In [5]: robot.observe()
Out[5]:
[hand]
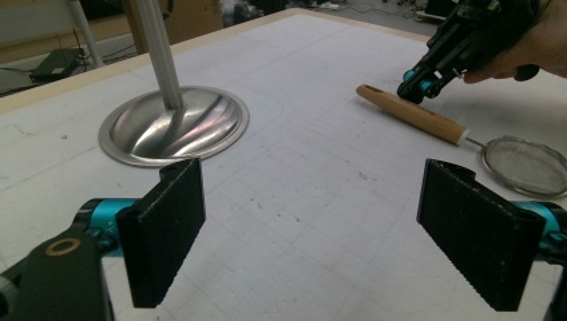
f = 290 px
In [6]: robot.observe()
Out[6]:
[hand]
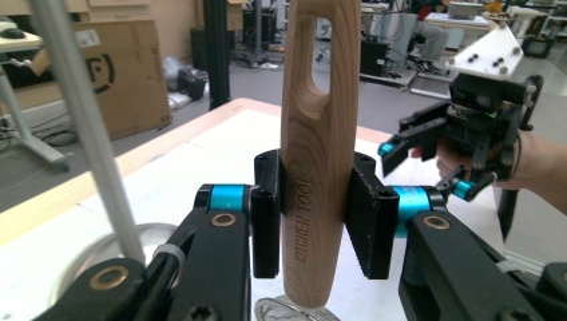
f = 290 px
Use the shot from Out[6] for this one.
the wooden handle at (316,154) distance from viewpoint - 88 millimetres
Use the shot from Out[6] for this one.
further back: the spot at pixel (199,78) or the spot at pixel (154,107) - the spot at pixel (199,78)
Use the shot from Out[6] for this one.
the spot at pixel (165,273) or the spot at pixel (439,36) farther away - the spot at pixel (439,36)
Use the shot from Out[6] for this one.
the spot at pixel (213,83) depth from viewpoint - 1427 millimetres
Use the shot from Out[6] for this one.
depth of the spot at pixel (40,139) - 1708 millimetres
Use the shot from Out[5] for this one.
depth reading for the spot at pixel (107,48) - 2098 millimetres
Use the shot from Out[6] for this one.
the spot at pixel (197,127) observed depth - 604 millimetres
